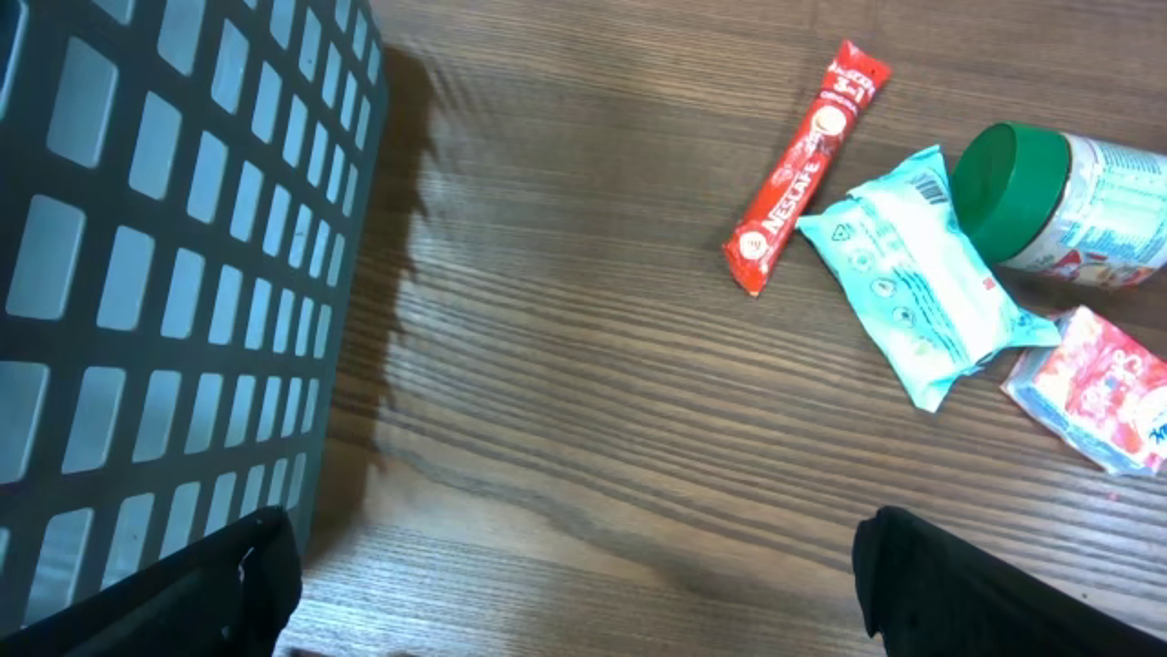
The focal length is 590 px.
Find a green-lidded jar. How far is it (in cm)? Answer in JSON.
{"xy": [1060, 194], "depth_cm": 26.5}
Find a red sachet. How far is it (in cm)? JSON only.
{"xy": [857, 73], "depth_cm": 33.3}
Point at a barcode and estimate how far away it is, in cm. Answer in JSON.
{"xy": [925, 183], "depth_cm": 30.1}
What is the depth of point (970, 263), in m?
0.284
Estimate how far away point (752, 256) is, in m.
0.324
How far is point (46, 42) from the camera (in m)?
0.121
